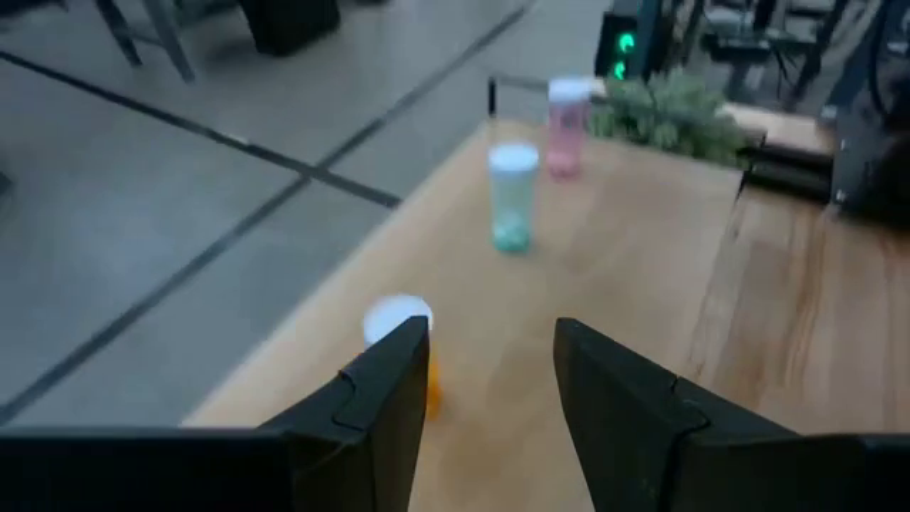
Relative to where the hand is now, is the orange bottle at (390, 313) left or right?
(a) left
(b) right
(a) left
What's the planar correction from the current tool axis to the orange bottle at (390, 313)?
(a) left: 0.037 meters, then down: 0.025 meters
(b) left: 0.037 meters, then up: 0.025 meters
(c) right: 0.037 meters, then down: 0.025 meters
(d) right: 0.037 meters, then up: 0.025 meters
(a) left: 0.037 meters, then down: 0.025 meters
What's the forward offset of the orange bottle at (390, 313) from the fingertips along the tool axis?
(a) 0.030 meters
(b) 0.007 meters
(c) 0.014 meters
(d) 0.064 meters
(d) 0.064 meters
